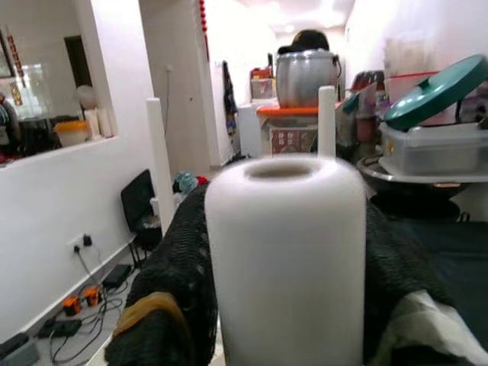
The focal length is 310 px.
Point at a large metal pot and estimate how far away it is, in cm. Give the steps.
Location: (303, 72)
Edges: (277, 80), (336, 77)
Apparent span = sqrt((336 - 277)**2 + (80 - 77)**2) = 59 px
Real span ~ 24.6 cm
Depth = focal length * real span / apparent span = 310 * 24.6 / 59 = 129.3 cm
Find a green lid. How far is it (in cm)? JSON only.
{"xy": [438, 91], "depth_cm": 86.6}
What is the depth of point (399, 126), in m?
0.940
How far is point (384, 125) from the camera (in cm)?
106.4
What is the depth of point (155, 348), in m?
0.100
